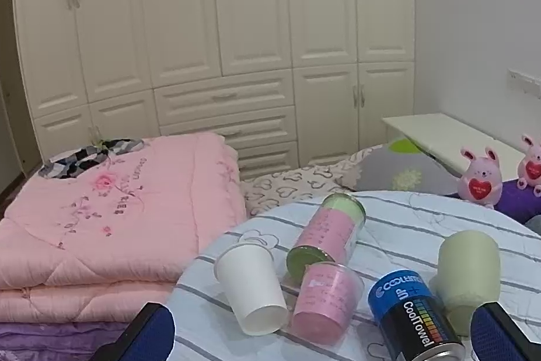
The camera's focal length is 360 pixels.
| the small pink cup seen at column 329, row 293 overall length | 0.09 metres. |
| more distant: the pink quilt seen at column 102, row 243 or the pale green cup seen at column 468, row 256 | The pink quilt. |
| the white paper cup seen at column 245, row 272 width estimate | 0.06 metres. |
